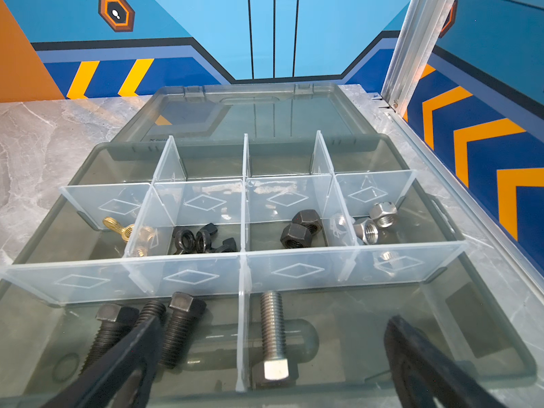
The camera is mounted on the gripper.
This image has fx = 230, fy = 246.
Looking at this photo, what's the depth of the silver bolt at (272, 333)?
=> 6.0 in from the camera.
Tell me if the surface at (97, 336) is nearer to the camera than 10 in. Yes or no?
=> Yes.
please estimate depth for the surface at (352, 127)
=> It's roughly 12.3 in from the lens.
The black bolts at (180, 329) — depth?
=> It's 6.1 in away.
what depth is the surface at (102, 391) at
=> The surface at (102, 391) sits about 2.6 in away.
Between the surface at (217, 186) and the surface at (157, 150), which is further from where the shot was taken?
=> The more distant is the surface at (157, 150).
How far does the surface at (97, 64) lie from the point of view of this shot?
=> The depth is 14.5 in.
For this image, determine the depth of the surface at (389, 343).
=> 3.7 in, roughly.
